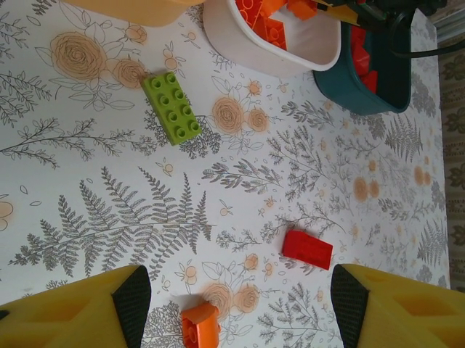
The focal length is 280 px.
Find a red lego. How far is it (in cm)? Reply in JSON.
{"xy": [302, 246], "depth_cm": 32.3}
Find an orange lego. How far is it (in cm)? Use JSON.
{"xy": [200, 328], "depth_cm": 23.4}
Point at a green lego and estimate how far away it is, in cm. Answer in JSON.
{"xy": [162, 88], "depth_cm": 25.5}
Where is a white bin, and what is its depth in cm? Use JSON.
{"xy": [312, 39], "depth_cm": 36.2}
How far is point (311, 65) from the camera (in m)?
0.290
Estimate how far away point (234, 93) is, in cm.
31.5
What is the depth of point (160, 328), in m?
0.245
